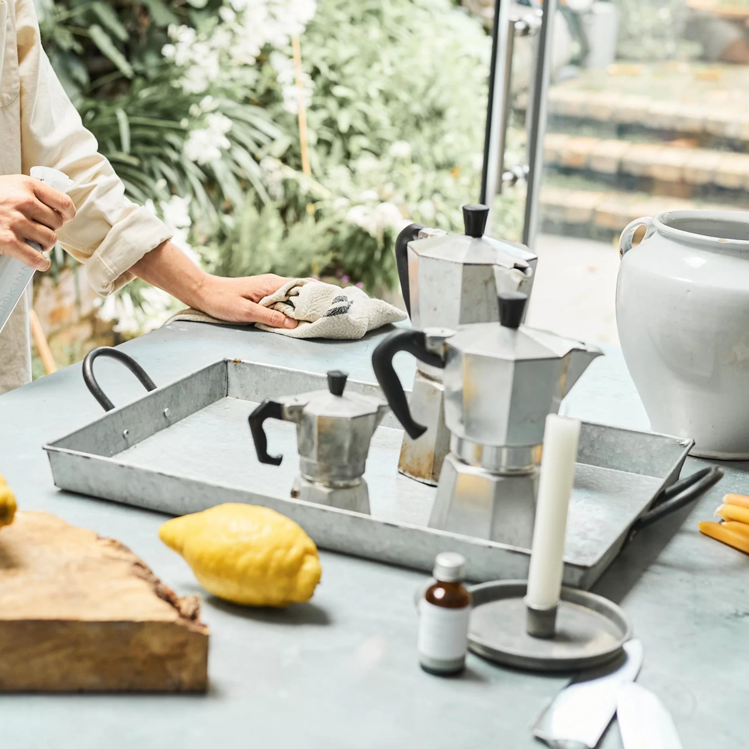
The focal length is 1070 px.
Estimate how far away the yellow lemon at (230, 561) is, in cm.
89.0
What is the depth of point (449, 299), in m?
1.185
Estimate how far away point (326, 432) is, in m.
1.028
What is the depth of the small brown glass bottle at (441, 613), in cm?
81.2
